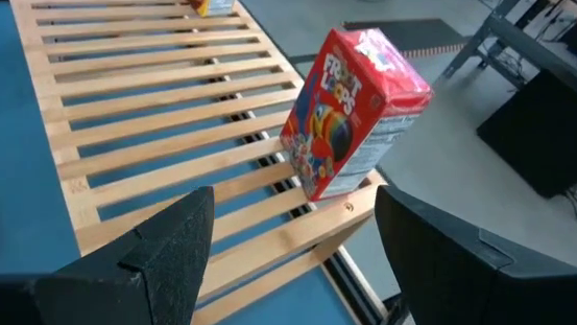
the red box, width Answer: Approx. 8.1 cm
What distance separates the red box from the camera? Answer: Approx. 22.4 cm
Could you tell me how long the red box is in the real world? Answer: Approx. 12.4 cm
